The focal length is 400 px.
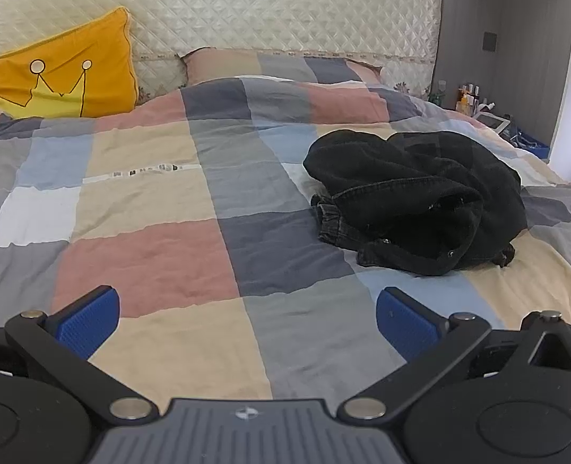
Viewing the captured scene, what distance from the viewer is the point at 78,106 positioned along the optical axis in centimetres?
98.4

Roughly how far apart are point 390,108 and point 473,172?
55.1 cm

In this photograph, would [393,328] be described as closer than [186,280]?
Yes

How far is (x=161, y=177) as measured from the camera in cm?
68.9

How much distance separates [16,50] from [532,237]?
1.43 m

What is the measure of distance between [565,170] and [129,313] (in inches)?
65.62

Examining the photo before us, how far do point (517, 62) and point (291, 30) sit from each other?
972 millimetres

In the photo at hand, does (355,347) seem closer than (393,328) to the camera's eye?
No

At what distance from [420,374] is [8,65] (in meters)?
1.34

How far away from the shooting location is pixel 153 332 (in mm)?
376

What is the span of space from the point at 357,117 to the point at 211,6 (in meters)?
0.62

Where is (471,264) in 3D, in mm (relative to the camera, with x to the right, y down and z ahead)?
(254, 47, 491)

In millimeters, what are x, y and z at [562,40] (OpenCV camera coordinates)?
(1066, -682, 1068)

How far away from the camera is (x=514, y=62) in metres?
1.34

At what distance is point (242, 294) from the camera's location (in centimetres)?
43.7

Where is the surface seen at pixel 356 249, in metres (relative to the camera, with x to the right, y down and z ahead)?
(0.097, 0.024, 0.526)

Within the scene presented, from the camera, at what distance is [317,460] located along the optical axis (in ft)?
0.17

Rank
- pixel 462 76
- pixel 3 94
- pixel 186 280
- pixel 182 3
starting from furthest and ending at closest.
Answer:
pixel 462 76 → pixel 182 3 → pixel 3 94 → pixel 186 280

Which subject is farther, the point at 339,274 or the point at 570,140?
the point at 570,140

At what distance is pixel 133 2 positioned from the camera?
1052mm

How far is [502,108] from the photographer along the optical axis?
58.50 inches

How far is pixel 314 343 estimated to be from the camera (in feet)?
1.26

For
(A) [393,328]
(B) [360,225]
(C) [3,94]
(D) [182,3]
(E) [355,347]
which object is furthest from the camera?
(D) [182,3]
